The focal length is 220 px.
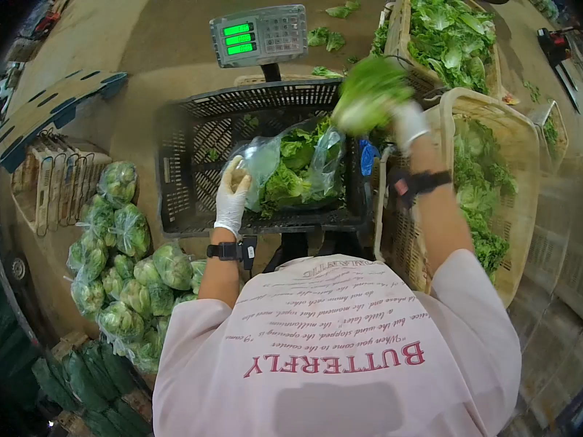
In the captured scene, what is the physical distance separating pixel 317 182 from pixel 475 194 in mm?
489

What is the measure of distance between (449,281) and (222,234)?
0.41 meters

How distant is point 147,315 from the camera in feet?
3.60

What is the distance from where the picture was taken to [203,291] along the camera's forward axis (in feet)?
1.27

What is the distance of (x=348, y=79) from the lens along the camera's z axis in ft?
1.13

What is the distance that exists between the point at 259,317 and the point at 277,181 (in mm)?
364

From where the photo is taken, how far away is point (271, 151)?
1.770ft

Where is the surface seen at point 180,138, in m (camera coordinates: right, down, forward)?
(-0.404, -0.290, 0.701)

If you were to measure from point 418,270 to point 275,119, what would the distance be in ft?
2.16

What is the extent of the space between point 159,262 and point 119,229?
0.40 m

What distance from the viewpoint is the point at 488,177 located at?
0.50m

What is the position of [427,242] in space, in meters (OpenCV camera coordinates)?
(0.237, 0.041, 0.338)

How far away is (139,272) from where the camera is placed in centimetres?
113.5

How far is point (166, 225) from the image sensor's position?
59.6cm

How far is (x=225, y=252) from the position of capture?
41.5 cm

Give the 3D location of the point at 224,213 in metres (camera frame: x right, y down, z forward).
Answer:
(-0.132, -0.010, 0.426)

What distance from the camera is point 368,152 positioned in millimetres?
517
